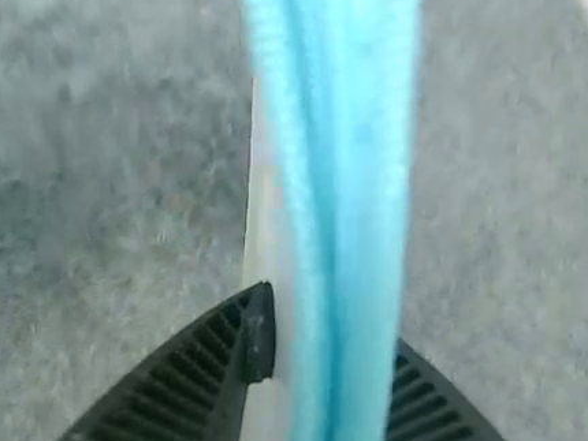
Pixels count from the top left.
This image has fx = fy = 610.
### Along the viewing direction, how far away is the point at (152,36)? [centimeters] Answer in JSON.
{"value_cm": 34.0}

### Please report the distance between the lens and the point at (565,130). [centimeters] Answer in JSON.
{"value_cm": 45.3}

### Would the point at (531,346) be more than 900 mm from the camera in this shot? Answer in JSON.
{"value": false}

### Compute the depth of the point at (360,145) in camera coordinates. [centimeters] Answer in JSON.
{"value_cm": 9.6}

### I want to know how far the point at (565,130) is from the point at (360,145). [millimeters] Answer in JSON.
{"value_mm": 411}

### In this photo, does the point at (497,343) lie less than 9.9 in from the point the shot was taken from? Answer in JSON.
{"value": false}

